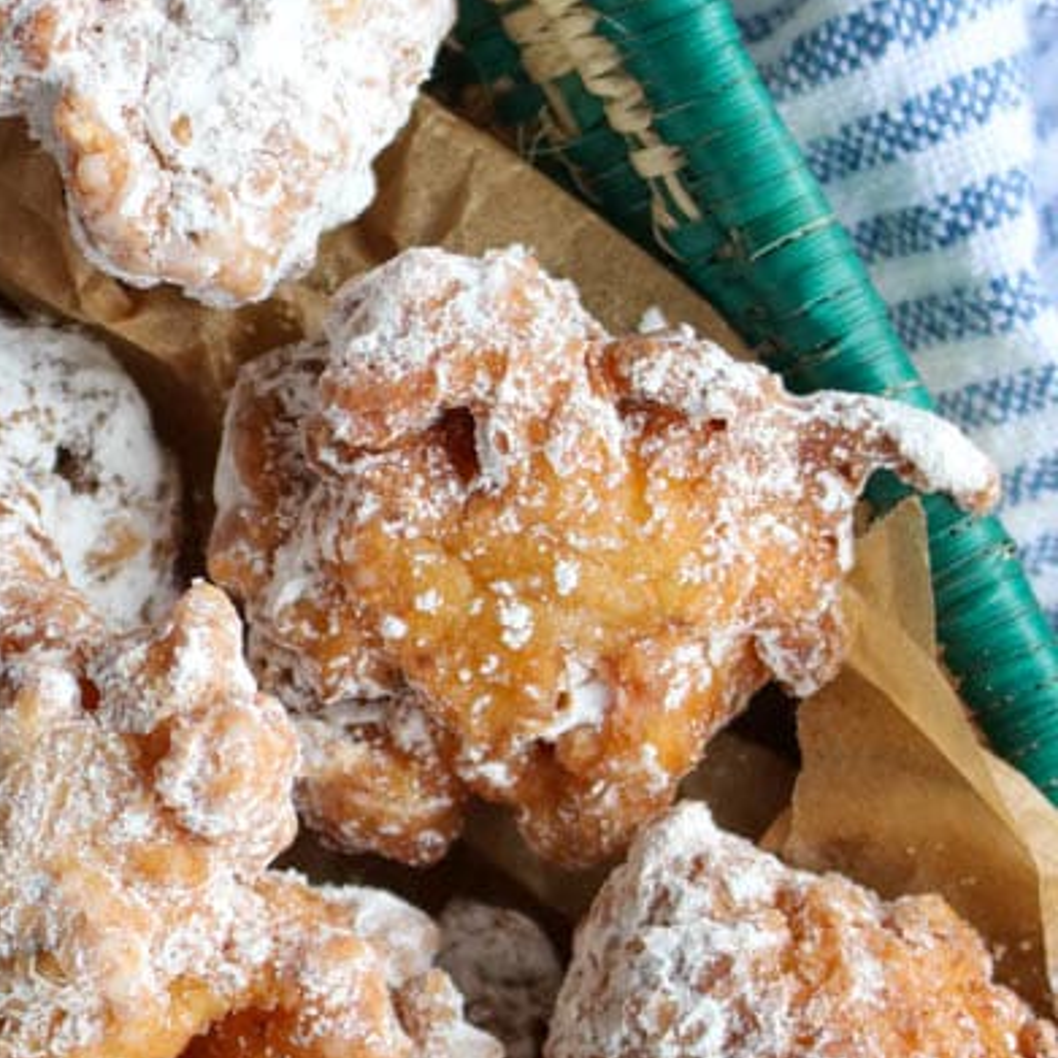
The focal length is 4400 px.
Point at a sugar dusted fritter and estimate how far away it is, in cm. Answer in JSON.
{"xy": [537, 547], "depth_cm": 47.0}
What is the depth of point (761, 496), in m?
0.473
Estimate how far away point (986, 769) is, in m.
0.483
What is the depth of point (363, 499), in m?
0.473
